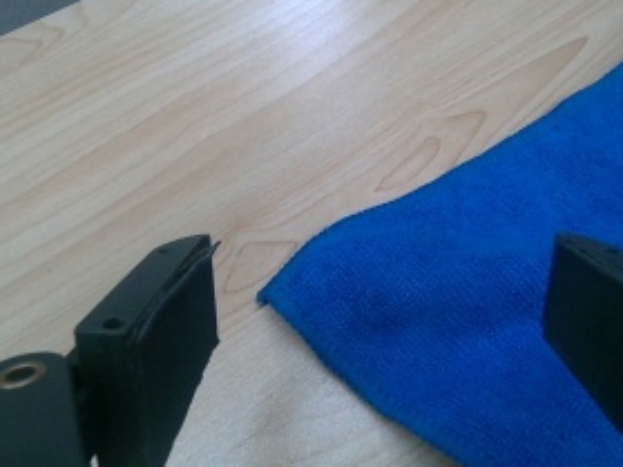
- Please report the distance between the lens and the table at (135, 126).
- About 21.1 centimetres from the camera.
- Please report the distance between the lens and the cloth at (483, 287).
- About 15.4 centimetres from the camera.
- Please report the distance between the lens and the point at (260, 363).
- About 15.7 centimetres from the camera.
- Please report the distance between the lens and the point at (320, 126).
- About 20.5 centimetres from the camera.
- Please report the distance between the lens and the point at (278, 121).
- About 20.8 centimetres from the camera.
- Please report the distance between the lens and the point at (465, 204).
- About 17.8 centimetres from the camera.
